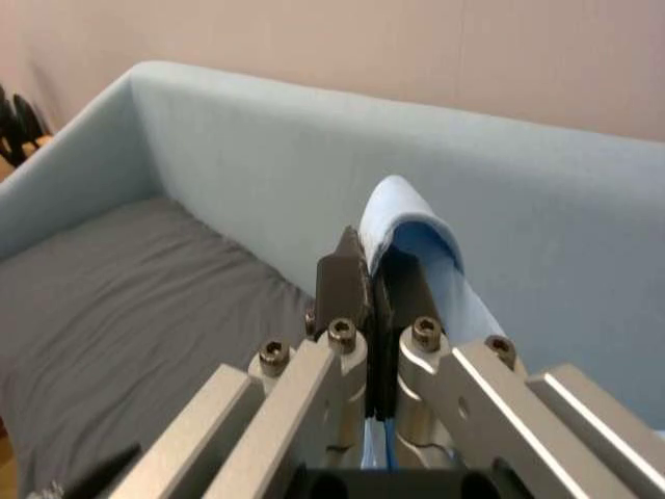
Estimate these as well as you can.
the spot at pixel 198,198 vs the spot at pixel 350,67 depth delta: 15 inches
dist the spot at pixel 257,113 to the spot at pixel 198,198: 17 inches
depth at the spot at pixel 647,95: 20 inches
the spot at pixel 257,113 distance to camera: 34 inches
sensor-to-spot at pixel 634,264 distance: 17 inches
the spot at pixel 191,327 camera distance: 30 inches
